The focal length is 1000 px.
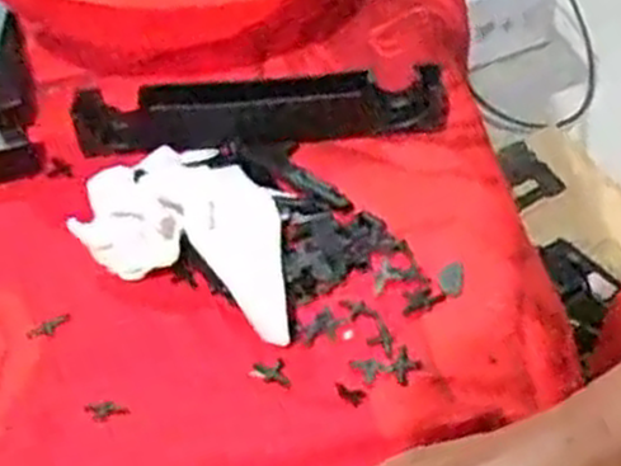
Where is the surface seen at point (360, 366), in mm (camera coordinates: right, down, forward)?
(22, 59, 441)

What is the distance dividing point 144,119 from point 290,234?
112mm

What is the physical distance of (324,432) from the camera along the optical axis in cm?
41.6

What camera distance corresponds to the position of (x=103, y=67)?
596mm

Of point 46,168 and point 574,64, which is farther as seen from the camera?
point 574,64

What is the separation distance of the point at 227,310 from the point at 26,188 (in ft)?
0.48

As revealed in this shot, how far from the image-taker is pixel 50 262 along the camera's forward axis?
0.50 m

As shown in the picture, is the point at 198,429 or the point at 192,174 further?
the point at 192,174

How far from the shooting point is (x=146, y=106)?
0.54m

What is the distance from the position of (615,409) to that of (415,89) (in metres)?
0.28

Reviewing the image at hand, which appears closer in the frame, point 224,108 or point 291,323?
point 291,323

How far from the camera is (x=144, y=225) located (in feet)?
1.54

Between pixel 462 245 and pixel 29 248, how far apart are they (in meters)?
0.22

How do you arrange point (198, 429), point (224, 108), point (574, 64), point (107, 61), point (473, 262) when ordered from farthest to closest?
1. point (574, 64)
2. point (107, 61)
3. point (224, 108)
4. point (473, 262)
5. point (198, 429)

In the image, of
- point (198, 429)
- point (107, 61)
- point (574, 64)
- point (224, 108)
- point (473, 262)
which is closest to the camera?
point (198, 429)

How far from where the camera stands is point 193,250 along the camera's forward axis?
47.3 cm

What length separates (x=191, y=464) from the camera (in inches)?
16.39

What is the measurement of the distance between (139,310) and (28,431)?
0.07 meters

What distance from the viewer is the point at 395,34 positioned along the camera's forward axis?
585 millimetres

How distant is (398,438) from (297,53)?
0.25 meters

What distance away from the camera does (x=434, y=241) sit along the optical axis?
0.49 m

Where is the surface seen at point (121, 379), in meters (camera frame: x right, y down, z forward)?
(-0.083, 0.064, 0.445)

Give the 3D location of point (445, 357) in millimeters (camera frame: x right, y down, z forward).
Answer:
(59, 54, 439)
